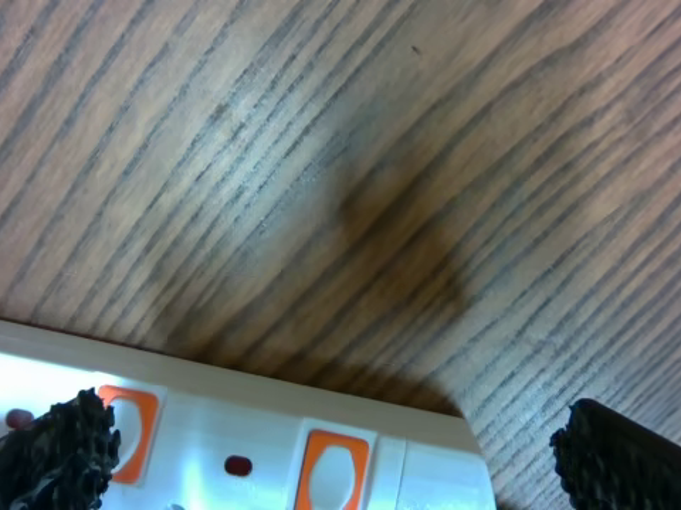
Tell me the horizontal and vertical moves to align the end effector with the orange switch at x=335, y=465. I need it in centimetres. left by 0 / down by 2
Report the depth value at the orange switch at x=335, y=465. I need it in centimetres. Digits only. 11
